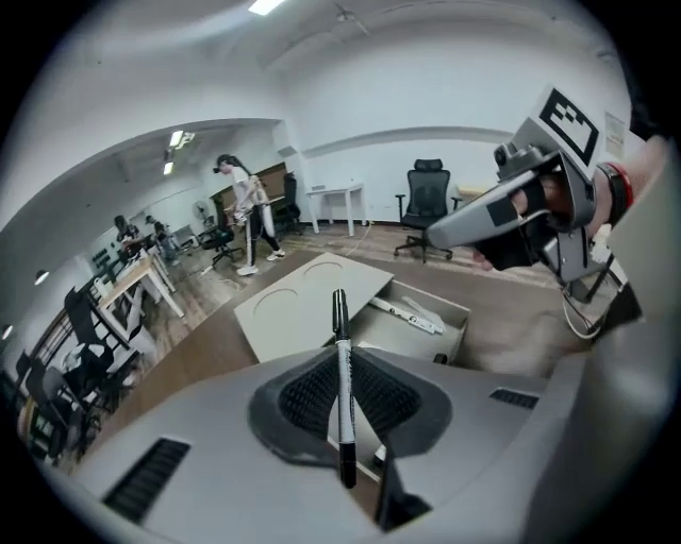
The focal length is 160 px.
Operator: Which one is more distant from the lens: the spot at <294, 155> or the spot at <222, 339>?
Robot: the spot at <294, 155>
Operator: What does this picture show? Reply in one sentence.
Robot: A fisheye view from a gripper shows a black and white marker pen held over a table with an open box, in a large white room with people and office chairs.
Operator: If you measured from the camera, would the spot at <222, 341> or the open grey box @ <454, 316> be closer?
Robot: the open grey box @ <454, 316>
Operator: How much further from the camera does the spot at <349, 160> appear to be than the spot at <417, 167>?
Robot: 0.652 m
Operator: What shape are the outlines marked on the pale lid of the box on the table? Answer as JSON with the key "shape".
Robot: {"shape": "round"}
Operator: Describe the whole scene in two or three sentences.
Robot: In the foreground, a gripper with dark, textured pads holds a marker pen above a brown table, where an open box with a pale lid sits. On the right, a hand wearing a red and black band holds another grey gripper device with a black and white square marker on it. Behind them is a bright room with white walls, a wooden-looking floor, desks, office chairs and a few people.
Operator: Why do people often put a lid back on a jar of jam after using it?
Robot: It helps keep the jam fresh and stops dirt and insects from getting in.
